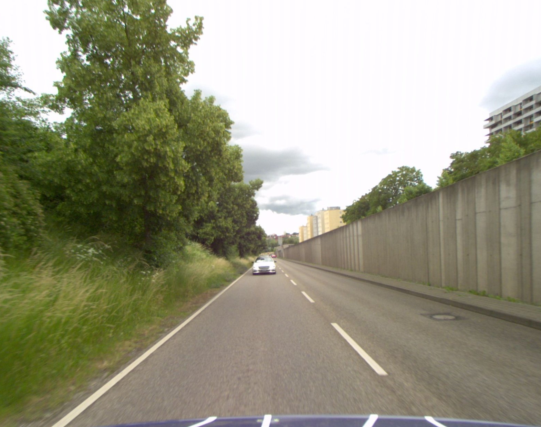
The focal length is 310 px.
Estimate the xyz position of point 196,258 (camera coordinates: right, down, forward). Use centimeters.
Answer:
(-504, 311, 2102)

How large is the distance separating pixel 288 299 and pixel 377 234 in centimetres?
765

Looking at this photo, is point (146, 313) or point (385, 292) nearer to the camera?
point (146, 313)

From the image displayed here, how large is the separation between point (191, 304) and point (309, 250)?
1369 inches

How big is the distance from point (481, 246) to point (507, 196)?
60.1 inches

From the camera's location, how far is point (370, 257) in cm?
1773

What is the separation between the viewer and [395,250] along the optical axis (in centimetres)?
1418

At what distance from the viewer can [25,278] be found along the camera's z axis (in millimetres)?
5694

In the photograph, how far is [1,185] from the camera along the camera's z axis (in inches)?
280

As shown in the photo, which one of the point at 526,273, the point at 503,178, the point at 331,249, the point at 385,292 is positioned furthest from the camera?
the point at 331,249

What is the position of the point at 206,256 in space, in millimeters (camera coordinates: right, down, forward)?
(-4653, 3224, 22508)

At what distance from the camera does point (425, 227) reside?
1149cm

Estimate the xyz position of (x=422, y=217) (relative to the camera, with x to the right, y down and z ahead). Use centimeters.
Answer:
(563, 20, 1173)

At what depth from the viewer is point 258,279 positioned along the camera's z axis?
2019cm

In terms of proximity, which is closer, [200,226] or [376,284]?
[376,284]

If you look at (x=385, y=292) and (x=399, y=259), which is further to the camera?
(x=399, y=259)

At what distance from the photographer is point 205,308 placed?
9851mm

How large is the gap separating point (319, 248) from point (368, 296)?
24.7 metres

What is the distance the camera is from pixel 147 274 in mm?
10853

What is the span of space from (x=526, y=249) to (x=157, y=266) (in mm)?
10995

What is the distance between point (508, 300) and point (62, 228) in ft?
42.1

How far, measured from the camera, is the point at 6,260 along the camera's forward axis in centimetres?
641

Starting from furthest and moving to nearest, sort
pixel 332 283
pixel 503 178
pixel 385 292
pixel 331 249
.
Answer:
pixel 331 249 > pixel 332 283 > pixel 385 292 > pixel 503 178
